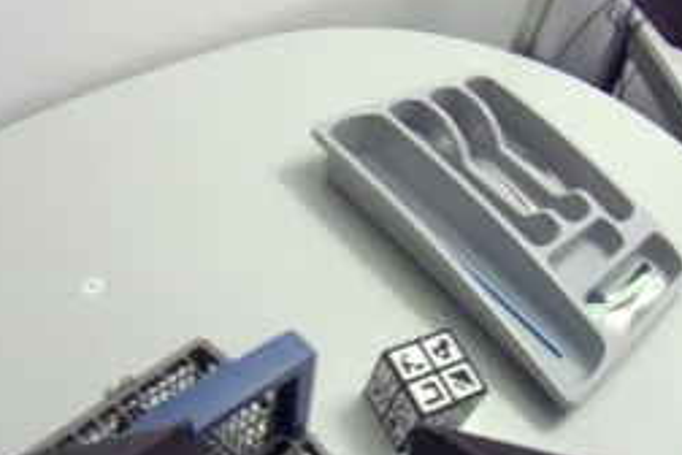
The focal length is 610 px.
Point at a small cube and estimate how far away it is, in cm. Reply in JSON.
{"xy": [426, 391], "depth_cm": 41.8}
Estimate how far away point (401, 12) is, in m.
0.996
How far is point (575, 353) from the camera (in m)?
0.525
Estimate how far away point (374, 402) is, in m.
0.464
